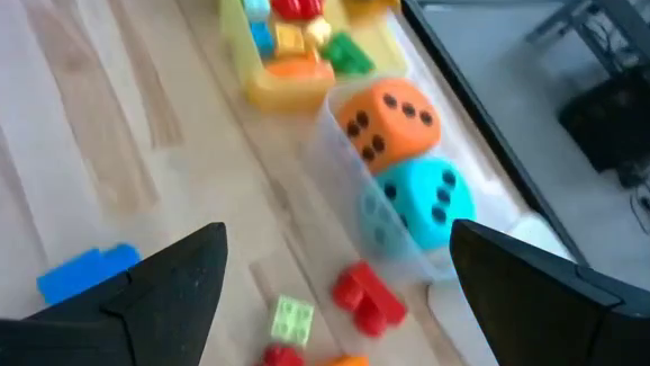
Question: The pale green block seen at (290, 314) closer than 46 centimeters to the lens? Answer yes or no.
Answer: yes

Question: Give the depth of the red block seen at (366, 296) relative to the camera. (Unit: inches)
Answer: 12.9 inches

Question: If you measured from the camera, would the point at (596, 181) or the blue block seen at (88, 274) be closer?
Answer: the blue block seen at (88, 274)

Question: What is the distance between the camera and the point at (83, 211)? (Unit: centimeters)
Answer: 27.6 centimeters

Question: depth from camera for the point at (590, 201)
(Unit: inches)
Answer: 83.7 inches

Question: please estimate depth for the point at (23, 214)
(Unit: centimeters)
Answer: 25.8 centimeters

